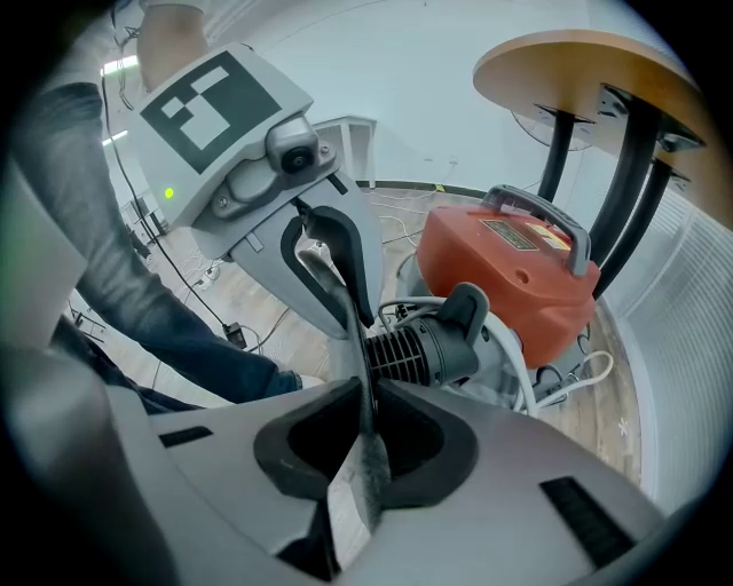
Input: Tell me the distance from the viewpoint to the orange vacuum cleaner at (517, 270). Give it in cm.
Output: 10.2 cm
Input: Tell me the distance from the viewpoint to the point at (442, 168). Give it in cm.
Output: 148.0 cm
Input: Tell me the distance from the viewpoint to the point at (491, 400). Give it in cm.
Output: 13.9 cm
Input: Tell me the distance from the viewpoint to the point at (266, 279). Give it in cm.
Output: 9.6 cm
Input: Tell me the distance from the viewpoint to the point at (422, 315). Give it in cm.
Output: 15.2 cm
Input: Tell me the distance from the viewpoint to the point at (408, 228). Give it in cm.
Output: 109.1 cm
